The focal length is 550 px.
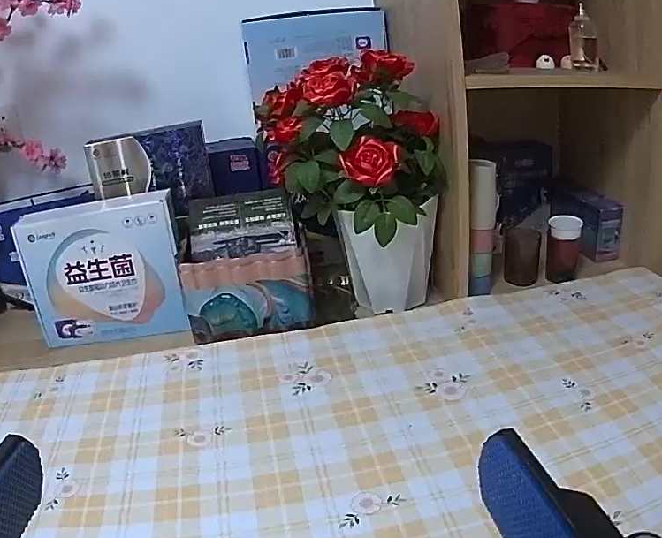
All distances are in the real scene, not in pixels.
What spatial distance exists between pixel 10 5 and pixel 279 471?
85.0cm

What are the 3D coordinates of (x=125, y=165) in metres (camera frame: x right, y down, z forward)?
(-0.358, -0.185, 0.897)

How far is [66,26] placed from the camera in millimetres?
934

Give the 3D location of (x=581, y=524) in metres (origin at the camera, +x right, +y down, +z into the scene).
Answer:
(0.045, 0.043, 0.079)

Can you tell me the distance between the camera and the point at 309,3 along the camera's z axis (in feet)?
3.31

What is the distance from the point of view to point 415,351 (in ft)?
2.49

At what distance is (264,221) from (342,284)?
196 millimetres

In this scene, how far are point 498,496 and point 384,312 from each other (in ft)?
2.65

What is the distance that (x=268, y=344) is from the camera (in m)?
0.80

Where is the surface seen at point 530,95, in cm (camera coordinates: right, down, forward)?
(45.6, -38.4, 112.2)

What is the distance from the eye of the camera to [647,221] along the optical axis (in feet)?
3.08

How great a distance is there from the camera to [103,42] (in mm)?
963

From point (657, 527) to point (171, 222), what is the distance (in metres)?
0.80

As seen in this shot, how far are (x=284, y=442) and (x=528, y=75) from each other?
2.069 ft

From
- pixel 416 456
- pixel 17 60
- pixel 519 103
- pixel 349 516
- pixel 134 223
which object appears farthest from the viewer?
pixel 519 103

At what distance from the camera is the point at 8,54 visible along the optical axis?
36.40 inches

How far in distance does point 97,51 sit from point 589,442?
3.530 ft

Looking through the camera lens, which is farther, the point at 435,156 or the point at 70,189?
the point at 70,189

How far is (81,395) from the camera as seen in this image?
0.70 metres

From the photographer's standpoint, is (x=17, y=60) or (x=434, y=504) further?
(x=17, y=60)

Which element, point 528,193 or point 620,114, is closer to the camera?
point 620,114

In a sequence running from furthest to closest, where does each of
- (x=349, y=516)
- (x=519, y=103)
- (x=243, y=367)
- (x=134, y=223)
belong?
(x=519, y=103), (x=134, y=223), (x=243, y=367), (x=349, y=516)

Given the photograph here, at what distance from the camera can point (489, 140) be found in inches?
45.13
